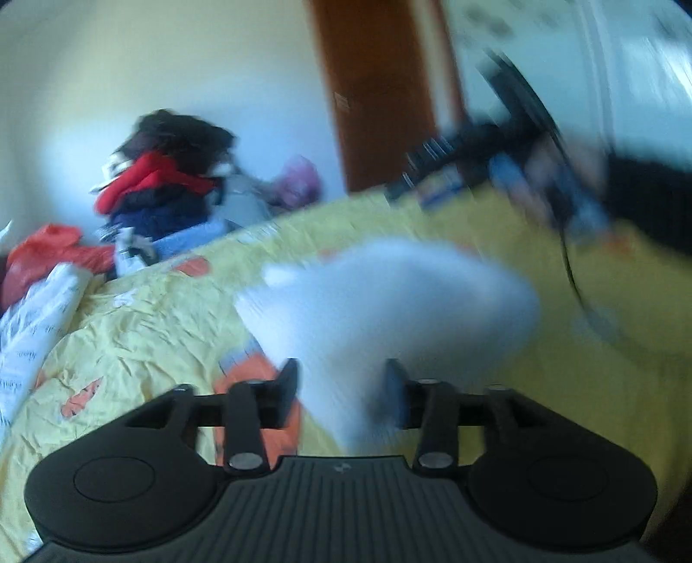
How far does the surface at x=215, y=189 lie from the point of view of this shot? ~6.0 ft
Distance, the surface at x=85, y=213 to the surface at x=215, y=189? ~4.2 ft
Does the camera see the surface at x=433, y=352 at a greater distance than the surface at x=302, y=49? No
In terms of distance from the camera, does the surface at x=279, y=270 exceed the surface at x=85, y=213? No
What's the camera's distance to the surface at x=246, y=146? ~7.1 ft
